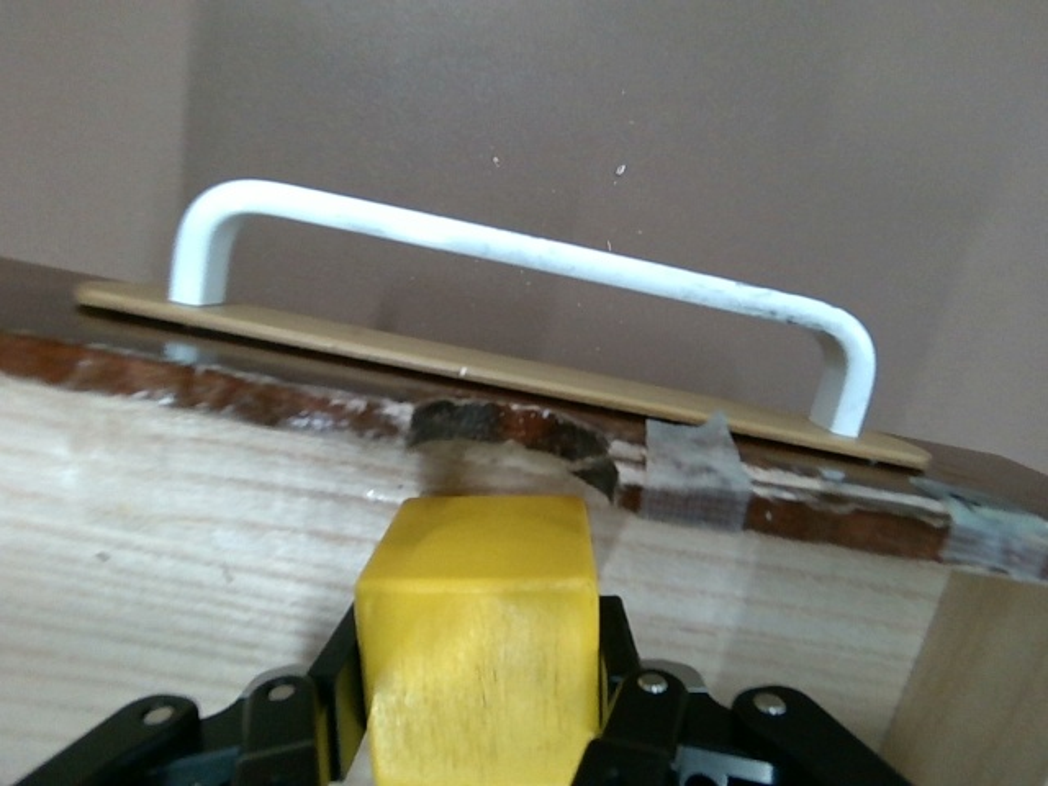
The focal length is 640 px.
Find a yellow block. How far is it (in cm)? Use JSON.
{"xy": [477, 641], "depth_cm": 12.9}
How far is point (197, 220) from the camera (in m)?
0.138
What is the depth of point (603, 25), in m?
0.260
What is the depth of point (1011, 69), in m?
0.271
